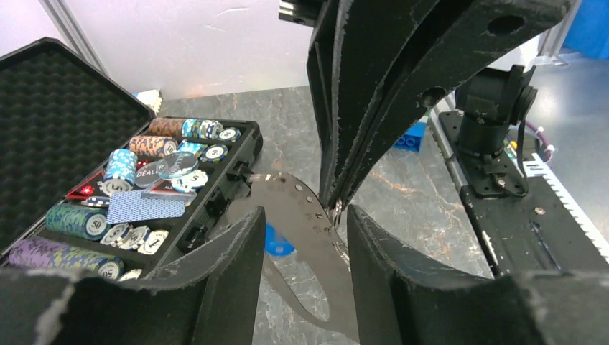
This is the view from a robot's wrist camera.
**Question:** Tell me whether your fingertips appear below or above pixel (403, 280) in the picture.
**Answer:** above

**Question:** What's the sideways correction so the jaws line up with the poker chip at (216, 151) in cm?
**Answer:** left 13.7 centimetres

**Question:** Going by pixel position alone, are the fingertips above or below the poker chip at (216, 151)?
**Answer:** below

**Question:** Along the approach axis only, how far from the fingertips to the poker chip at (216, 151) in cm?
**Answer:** ~24.4 centimetres

